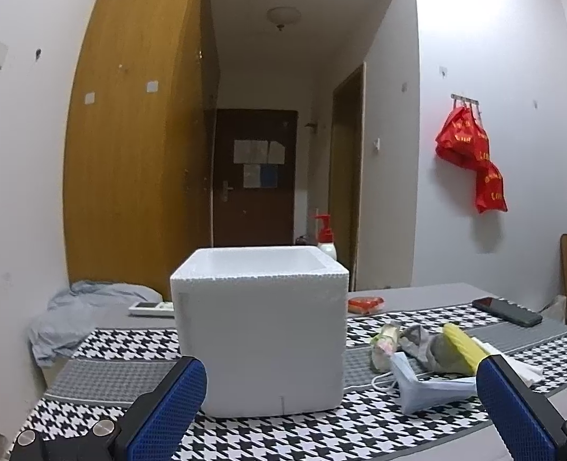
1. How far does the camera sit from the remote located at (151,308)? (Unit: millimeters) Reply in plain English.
In this image, the depth of the remote located at (151,308) is roughly 623 mm.
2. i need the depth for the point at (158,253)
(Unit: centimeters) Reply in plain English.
The distance from the camera to the point at (158,253) is 154.8 cm.
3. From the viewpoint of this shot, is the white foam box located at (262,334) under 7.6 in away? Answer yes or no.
no
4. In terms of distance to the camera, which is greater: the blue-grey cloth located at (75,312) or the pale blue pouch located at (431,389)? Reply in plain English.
Depth comparison of the blue-grey cloth located at (75,312) and the pale blue pouch located at (431,389): the farther is the blue-grey cloth.
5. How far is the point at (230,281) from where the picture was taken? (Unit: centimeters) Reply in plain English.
The point at (230,281) is at a depth of 29.6 cm.
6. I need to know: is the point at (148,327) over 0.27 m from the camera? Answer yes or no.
yes
